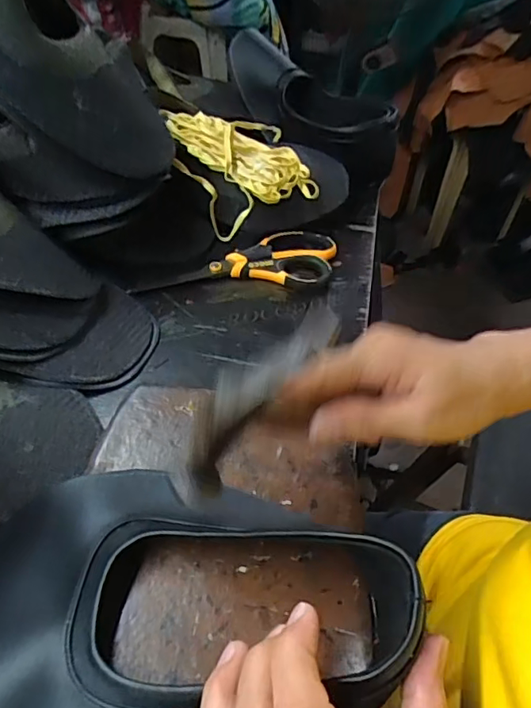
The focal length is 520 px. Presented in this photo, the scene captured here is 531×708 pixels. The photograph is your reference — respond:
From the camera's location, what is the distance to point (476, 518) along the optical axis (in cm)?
47.5

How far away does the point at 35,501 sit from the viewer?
0.305 meters

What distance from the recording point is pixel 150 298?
18.59 inches

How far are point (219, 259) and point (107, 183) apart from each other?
12.8cm

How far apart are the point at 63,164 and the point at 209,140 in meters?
0.157

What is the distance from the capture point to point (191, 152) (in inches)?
20.02

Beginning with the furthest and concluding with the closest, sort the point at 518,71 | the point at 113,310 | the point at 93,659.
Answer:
the point at 518,71, the point at 113,310, the point at 93,659

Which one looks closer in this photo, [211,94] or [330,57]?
[211,94]

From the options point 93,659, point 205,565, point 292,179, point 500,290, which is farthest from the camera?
point 500,290

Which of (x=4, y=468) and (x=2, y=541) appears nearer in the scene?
(x=2, y=541)

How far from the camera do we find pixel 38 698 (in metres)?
0.229

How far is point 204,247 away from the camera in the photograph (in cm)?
52.2

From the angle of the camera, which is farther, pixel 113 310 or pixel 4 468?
pixel 113 310

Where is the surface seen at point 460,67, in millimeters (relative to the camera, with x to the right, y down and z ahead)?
(487, -708, 1367)

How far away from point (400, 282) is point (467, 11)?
714 mm

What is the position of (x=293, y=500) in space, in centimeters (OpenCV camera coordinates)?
(1.8, 9.2, 32.2)

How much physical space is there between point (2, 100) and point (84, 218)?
0.093 m

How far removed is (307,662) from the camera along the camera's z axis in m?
0.181

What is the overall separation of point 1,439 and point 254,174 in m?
0.326

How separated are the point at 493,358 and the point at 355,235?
0.288 m

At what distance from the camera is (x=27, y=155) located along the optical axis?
1.317 ft

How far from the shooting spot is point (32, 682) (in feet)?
0.762

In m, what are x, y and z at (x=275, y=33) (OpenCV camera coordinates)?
(0.030, -0.987, 1.709)
